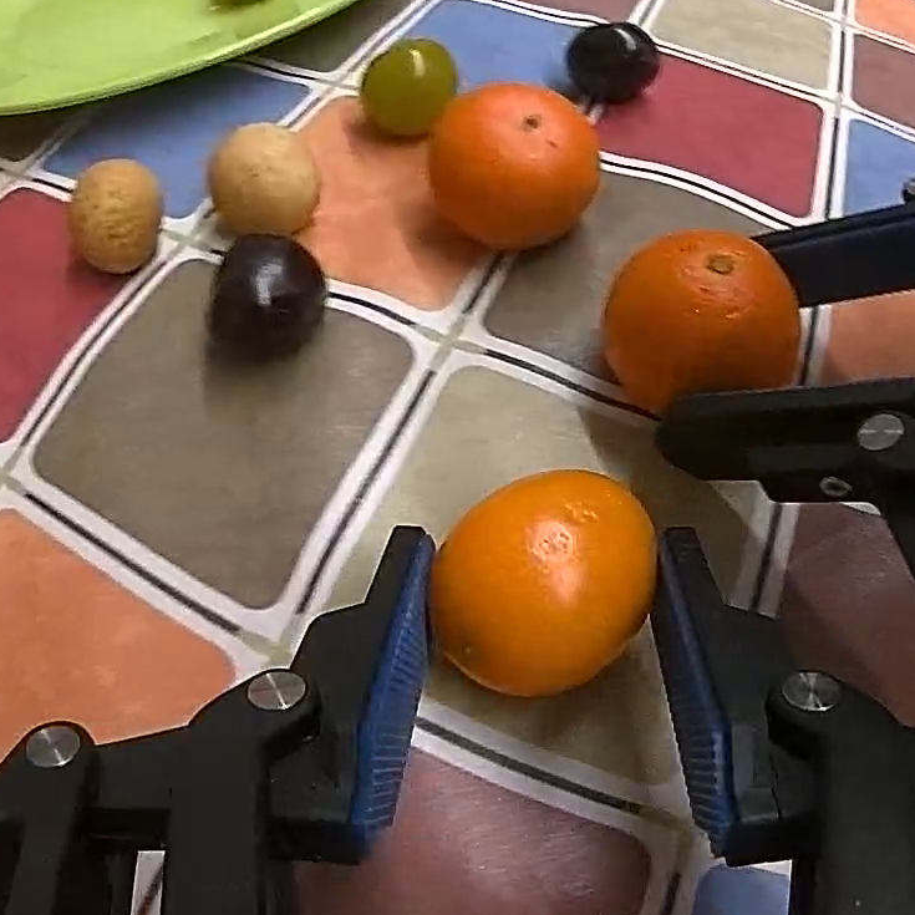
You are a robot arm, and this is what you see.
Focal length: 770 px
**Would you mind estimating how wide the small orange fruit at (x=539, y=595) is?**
1.3 inches

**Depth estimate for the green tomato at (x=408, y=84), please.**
About 7.6 inches from the camera.

